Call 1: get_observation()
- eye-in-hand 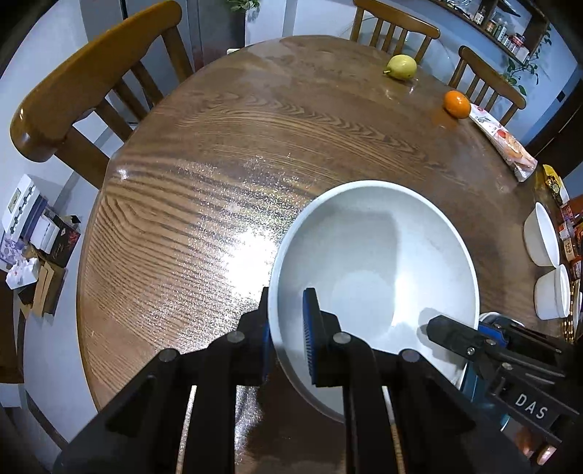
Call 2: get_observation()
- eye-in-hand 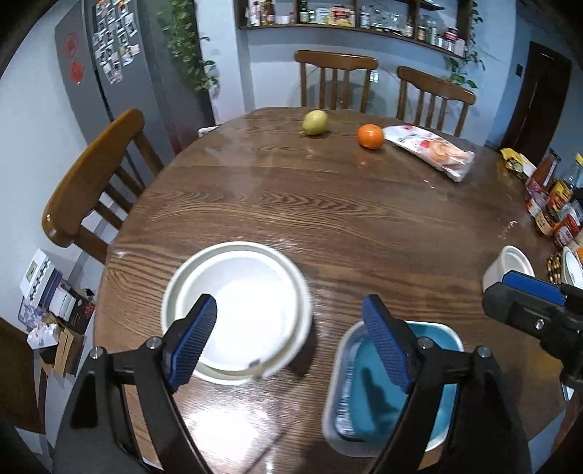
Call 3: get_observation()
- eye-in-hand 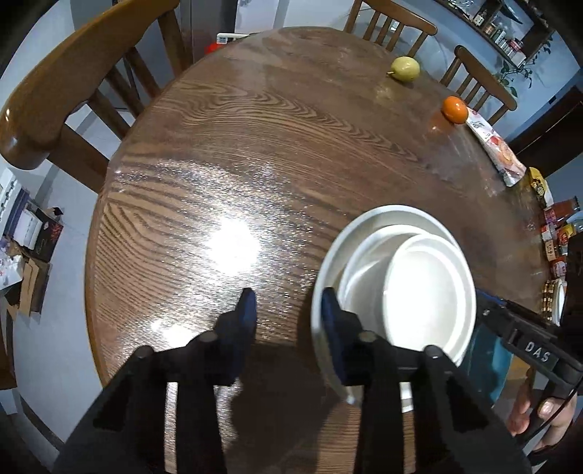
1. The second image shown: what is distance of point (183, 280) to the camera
Approx. 20.3 centimetres
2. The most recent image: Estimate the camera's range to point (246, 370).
Approx. 13.9 centimetres
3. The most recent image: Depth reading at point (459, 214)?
Approx. 23.7 centimetres
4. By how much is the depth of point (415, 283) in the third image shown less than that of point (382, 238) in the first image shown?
3.7 centimetres
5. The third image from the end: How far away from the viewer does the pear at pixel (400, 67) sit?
Approx. 28.2 centimetres
